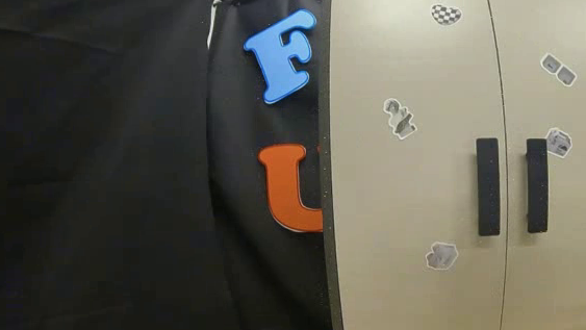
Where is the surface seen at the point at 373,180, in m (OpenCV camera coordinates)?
(0.102, 0.022, 0.416)

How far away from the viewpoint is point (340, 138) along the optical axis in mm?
434

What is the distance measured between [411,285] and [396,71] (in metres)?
0.33

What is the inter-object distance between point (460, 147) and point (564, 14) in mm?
312

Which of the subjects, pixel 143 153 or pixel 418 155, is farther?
pixel 143 153

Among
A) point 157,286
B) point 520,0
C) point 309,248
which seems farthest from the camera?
point 309,248

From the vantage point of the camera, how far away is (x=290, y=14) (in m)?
1.02

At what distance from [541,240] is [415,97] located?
280mm

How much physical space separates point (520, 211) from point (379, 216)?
189 millimetres

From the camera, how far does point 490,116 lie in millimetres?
367

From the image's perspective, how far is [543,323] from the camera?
1.064ft

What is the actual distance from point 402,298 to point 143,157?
724 mm

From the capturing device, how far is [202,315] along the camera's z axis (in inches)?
34.94

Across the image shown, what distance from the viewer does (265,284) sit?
1038mm

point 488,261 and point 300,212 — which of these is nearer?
point 488,261

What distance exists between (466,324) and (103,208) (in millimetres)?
796

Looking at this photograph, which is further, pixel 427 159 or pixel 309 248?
pixel 309 248

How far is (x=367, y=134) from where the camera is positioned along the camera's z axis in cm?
42.1

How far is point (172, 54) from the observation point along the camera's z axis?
897 millimetres

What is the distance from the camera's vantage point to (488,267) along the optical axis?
35.9cm

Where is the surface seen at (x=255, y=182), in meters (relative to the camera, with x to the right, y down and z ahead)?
(-0.120, 0.061, 1.049)

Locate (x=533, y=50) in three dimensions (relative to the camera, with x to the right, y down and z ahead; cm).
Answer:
(31.6, -19.6, 34.9)

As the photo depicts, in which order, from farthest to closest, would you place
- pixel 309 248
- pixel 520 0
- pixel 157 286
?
pixel 309 248 > pixel 157 286 > pixel 520 0
